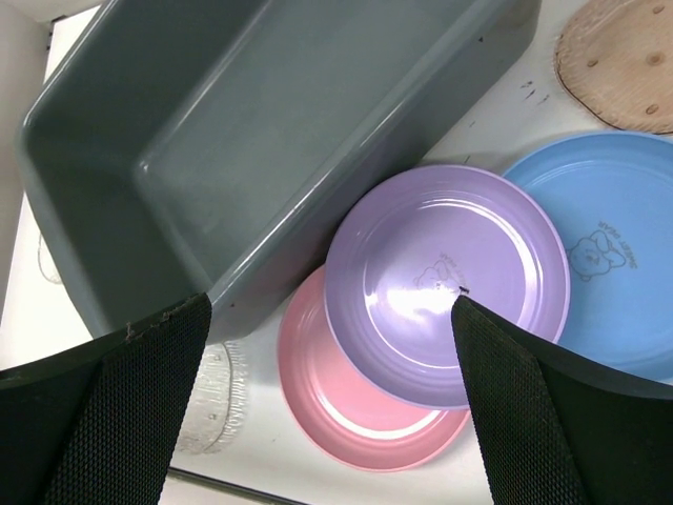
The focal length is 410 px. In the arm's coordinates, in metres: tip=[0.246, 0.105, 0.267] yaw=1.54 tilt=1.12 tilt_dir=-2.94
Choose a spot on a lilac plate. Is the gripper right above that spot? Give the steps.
Lilac plate: pixel (443, 230)
Where the gripper would land: (462, 321)
Gap right in the image ≈ -0.007 m
Gap up in the image ≈ 0.077 m
Image right, in the arm's axes = (cos(yaw), sin(yaw)) = (cos(1.54), sin(1.54)) = (0.031, 1.000)
Image up, in the arm's axes = (-sin(yaw), cos(yaw)) = (-1.000, 0.031)
Move = gap right × image right + gap up × image up = -0.007 × (0.031, 1.000) + 0.077 × (-1.000, 0.031) = (-0.077, -0.005) m
Target = tip + move = (0.246, 0.105) + (-0.077, -0.005) = (0.169, 0.100) m
Length of the move = √((-0.077)² + (-0.005)²) = 0.077 m
Lined up (within 0.02 m)? 0.077 ≥ 0.02, so no
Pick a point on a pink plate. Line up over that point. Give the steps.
Pink plate: pixel (365, 428)
Where the gripper would land: (462, 321)
Gap right in the image ≈ -0.095 m
Gap up in the image ≈ -0.100 m
Image right, in the arm's axes = (cos(yaw), sin(yaw)) = (cos(1.54), sin(1.54)) = (0.031, 1.000)
Image up, in the arm's axes = (-sin(yaw), cos(yaw)) = (-1.000, 0.031)
Move = gap right × image right + gap up × image up = -0.095 × (0.031, 1.000) + (-0.100) × (-1.000, 0.031) = (0.097, -0.098) m
Target = tip + move = (0.246, 0.105) + (0.097, -0.098) = (0.343, 0.007) m
Length of the move = √(0.097² + (-0.098)²) = 0.138 m
Already lined up (within 0.02 m)? 0.138 ≥ 0.02, so no
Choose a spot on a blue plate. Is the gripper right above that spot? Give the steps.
Blue plate: pixel (602, 186)
Where the gripper would land: (462, 321)
Gap right in the image ≈ 0.120 m
Gap up in the image ≈ 0.109 m
Image right, in the arm's axes = (cos(yaw), sin(yaw)) = (cos(1.54), sin(1.54)) = (0.031, 1.000)
Image up, in the arm's axes = (-sin(yaw), cos(yaw)) = (-1.000, 0.031)
Move = gap right × image right + gap up × image up = 0.120 × (0.031, 1.000) + 0.109 × (-1.000, 0.031) = (-0.105, 0.123) m
Target = tip + move = (0.246, 0.105) + (-0.105, 0.123) = (0.141, 0.228) m
Length of the move = √((-0.105)² + 0.123²) = 0.162 m
Lined up (within 0.02 m)? 0.162 ≥ 0.02, so no
